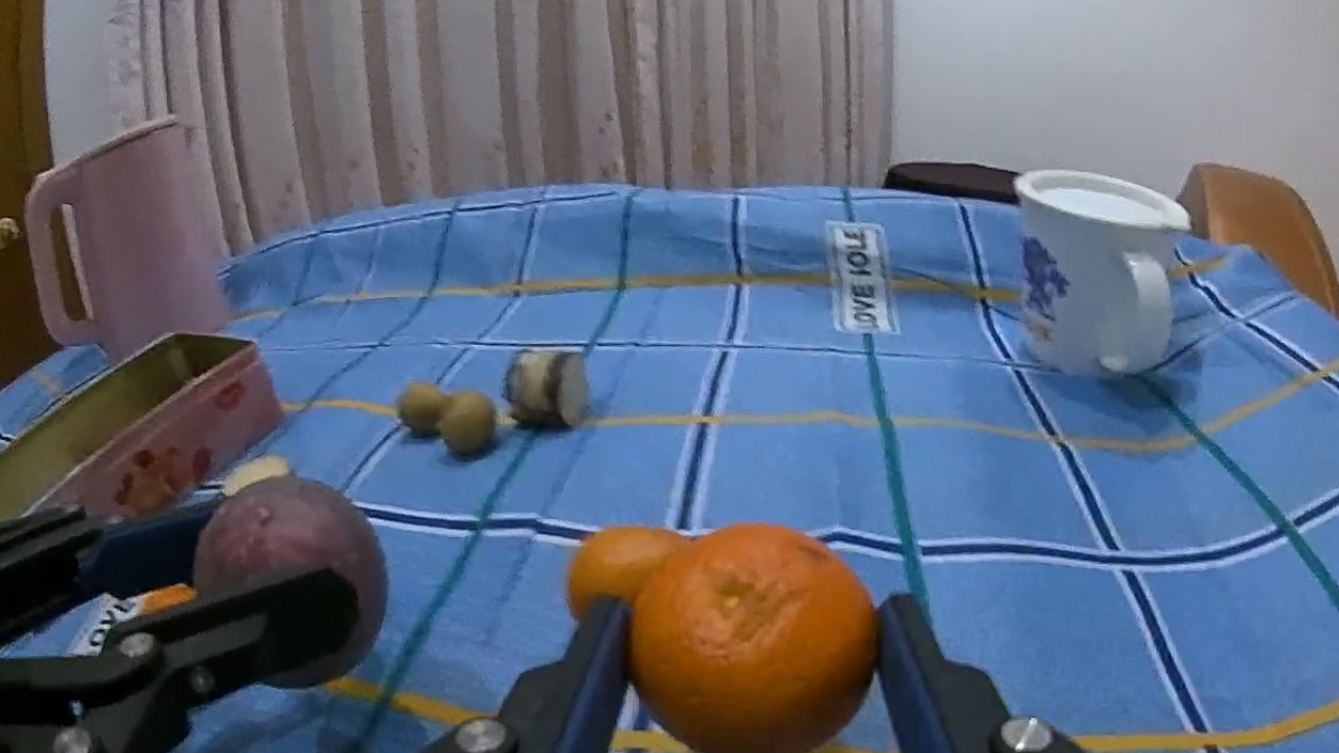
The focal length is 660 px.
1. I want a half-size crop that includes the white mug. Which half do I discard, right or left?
left
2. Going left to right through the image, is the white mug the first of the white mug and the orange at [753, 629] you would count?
no
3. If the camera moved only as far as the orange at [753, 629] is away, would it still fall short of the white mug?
yes
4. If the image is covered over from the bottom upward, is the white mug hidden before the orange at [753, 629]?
no
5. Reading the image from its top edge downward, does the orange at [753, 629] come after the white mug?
yes
